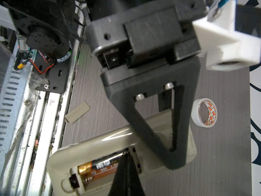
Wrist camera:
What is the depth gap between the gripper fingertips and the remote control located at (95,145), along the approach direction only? 0.7 cm
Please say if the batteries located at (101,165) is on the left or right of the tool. Left
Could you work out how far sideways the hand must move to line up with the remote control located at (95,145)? Left: 2.5 cm
